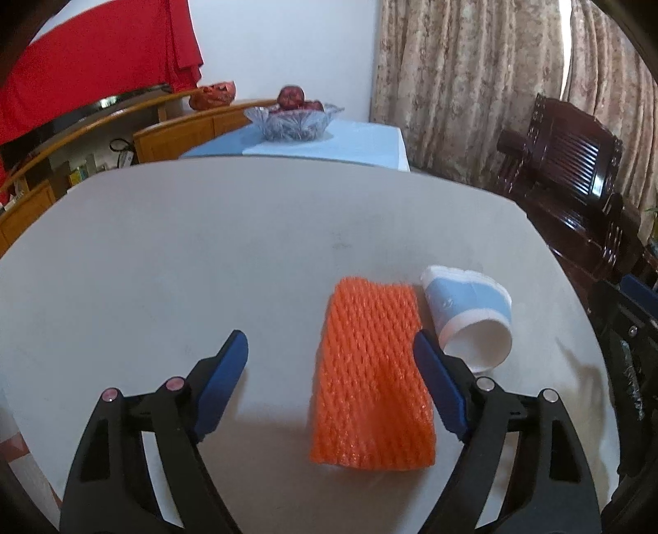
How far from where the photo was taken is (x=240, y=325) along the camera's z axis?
7.07 inches

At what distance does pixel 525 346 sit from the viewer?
0.16m

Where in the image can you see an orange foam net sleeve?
(370, 378)

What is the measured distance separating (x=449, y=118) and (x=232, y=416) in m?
2.24

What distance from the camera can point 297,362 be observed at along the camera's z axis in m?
0.16

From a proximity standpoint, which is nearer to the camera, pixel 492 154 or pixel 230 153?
pixel 230 153

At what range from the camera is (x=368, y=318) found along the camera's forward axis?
174mm

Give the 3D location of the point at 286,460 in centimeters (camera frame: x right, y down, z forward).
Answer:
(-2.5, 10.7, 11.0)

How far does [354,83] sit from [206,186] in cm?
223.5

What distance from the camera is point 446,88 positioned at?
1497 mm

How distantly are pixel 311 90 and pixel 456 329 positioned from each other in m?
2.15

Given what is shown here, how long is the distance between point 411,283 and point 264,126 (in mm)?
545

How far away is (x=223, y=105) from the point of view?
39.61 inches

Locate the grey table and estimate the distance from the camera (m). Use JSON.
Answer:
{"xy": [165, 255], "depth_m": 0.238}

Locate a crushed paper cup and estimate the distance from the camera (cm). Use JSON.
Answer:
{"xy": [469, 316], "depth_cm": 13.8}

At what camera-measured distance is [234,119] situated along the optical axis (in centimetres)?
104.9

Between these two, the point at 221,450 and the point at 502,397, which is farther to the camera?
the point at 221,450

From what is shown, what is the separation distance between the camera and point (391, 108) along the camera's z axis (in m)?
1.97

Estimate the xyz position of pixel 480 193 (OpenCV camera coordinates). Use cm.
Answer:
(28.3, -14.5, 40.3)

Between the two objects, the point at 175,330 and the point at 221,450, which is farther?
the point at 175,330
